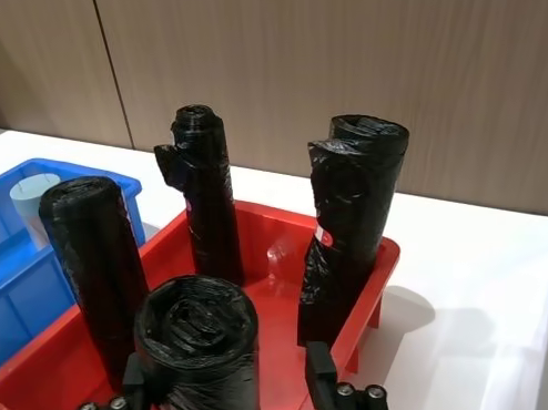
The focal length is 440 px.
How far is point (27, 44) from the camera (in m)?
0.659
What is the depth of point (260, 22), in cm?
46.1
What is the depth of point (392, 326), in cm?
34.1
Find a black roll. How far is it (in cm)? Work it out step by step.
Position in the image: (199, 348)
Opposite edges: (138, 369), (257, 366)
Size in the image = √((257 - 138)² + (369 - 366)²) = 119 px
Real size ≈ 4.2 cm
Depth = focal length · real size / size in the image = 440 · 4.2 / 119 = 15.5 cm
